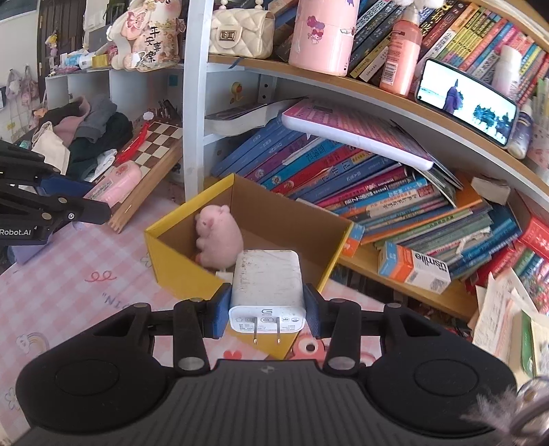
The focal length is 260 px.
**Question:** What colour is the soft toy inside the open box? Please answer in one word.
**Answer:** Pink

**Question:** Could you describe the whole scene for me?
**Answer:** A black two-jawed gripper holds a white object with two metal prongs in front of an open box on a table with a patterned cover. Behind it are shelves packed with books, along with a handbag, bottles and a phone with a lit screen. Another black robotic gripper reaches in from the left, near a checkered board and a pile of dark clothes.

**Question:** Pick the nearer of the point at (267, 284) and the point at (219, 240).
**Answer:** The point at (267, 284).

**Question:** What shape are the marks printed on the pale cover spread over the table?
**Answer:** Many of them are heart-shaped.

